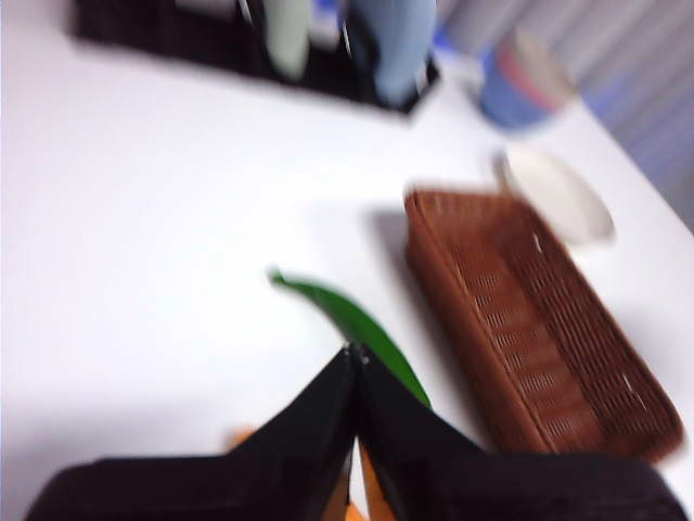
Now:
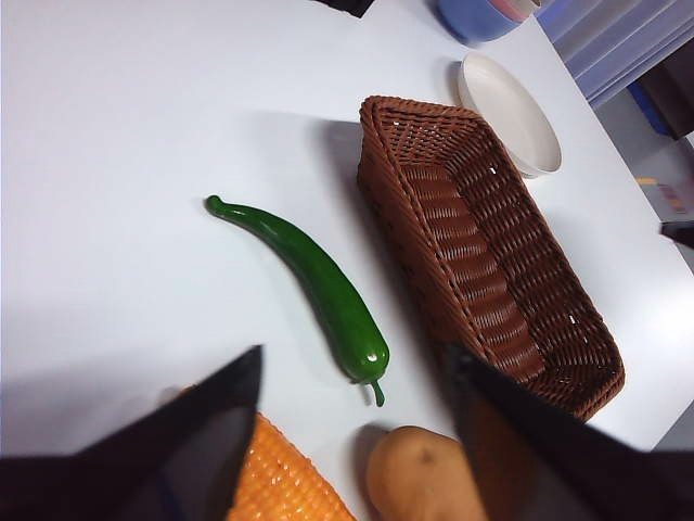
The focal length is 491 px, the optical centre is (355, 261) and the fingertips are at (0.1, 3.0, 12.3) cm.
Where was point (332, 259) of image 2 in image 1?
[381, 326]
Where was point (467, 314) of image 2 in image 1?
[511, 376]
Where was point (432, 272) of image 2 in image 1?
[475, 338]
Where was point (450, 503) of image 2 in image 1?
out of view
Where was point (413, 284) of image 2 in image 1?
[459, 350]
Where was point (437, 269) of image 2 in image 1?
[480, 335]
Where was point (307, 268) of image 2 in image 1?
[357, 333]
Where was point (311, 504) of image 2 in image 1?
out of view
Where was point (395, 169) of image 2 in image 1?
[438, 247]
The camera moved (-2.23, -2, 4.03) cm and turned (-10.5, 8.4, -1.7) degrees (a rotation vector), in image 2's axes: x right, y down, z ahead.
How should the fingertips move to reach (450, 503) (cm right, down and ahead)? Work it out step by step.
Same point in image 1: out of view, so can't triangulate
Depth by eye ≈ 26.6 cm
Right of the camera = (x − centre x) × depth ÷ focal length = (450 − 355) × 26.6 ÷ 491 = 5.1 cm
Down from the camera = (y − centre y) × depth ÷ focal length = (503 − 261) × 26.6 ÷ 491 = 13.1 cm
Offset = (right, down, depth) − fingertips = (5.1, 13.1, 26.6) − (0.1, 3.0, 12.3) = (5.0, 10.1, 14.3) cm
Between the fingers? no
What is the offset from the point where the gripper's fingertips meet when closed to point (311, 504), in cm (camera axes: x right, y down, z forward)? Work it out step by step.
Same point in image 1: out of view, so can't triangulate
Depth by eye ≈ 23.1 cm
Right of the camera = (x − centre x) × depth ÷ focal length = (311 − 355) × 23.1 ÷ 491 = -2.1 cm
Down from the camera = (y − centre y) × depth ÷ focal length = (504 − 261) × 23.1 ÷ 491 = 11.4 cm
Offset = (right, down, depth) − fingertips = (-2.1, 11.4, 23.1) − (0.1, 3.0, 12.3) = (-2.2, 8.4, 10.8) cm
Between the fingers? no
